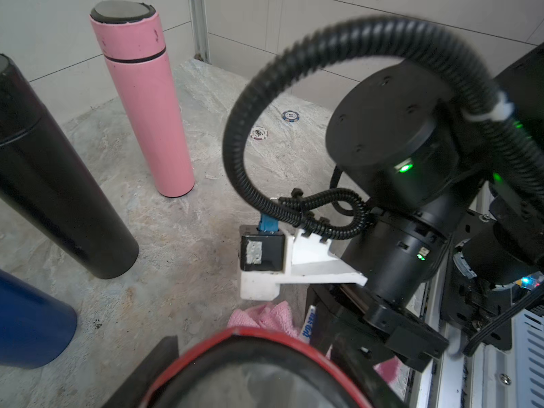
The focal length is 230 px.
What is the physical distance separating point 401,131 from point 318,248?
0.291 ft

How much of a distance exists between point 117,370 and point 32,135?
222 millimetres

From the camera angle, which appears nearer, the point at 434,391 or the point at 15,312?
the point at 15,312

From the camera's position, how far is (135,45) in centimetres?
21.3

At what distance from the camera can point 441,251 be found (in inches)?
6.90

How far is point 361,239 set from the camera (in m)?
0.190

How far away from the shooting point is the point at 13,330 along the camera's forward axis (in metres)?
0.171

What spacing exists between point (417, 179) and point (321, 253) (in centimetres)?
7.7

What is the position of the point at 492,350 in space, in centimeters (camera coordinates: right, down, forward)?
(25.6, 16.0, 28.0)

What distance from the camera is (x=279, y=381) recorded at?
0.207 ft

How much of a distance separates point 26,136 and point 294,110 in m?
0.489

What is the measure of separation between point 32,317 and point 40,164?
13.5 cm

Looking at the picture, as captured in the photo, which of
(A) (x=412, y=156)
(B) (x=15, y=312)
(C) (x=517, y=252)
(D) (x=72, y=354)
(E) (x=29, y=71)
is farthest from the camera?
(E) (x=29, y=71)

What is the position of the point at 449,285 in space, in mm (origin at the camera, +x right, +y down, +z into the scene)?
(233, 102, 317)

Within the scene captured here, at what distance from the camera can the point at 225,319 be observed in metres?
0.264

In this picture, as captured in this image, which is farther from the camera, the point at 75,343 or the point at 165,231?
the point at 165,231

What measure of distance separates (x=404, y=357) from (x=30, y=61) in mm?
675

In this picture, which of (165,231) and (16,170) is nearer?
(16,170)

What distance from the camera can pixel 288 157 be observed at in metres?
0.452

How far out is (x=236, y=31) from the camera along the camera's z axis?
630mm

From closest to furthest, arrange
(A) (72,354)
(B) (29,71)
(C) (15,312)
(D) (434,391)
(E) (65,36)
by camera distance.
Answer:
(C) (15,312)
(A) (72,354)
(D) (434,391)
(B) (29,71)
(E) (65,36)

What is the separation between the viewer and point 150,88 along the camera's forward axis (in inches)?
9.56

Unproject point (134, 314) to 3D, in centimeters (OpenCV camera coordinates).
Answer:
(-16.5, 12.3, 25.4)
